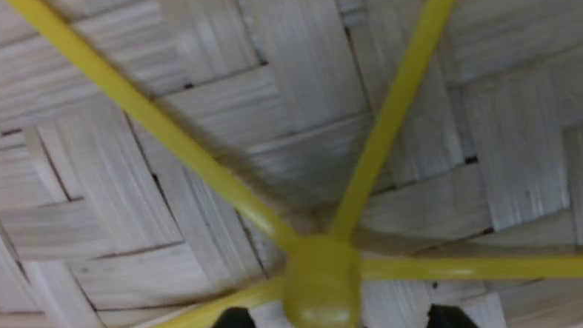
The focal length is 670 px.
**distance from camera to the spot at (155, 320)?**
15.8 cm.

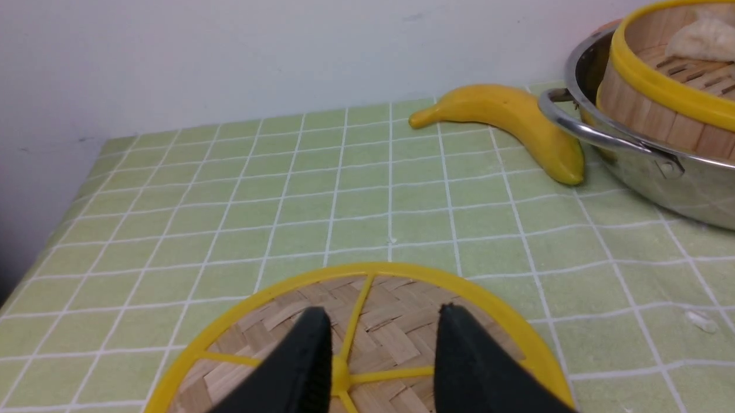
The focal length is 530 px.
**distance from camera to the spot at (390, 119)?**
53.2 cm.

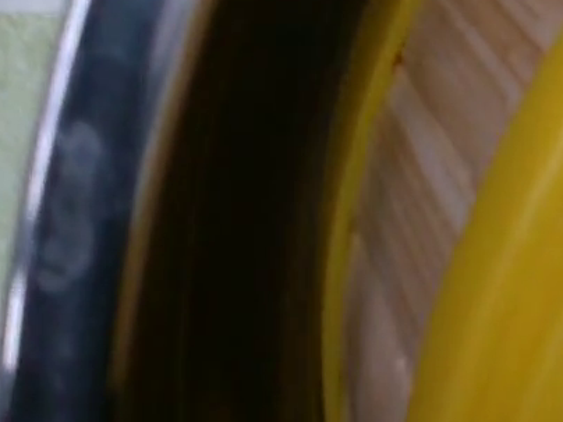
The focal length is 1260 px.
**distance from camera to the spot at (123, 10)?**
9.5 cm.

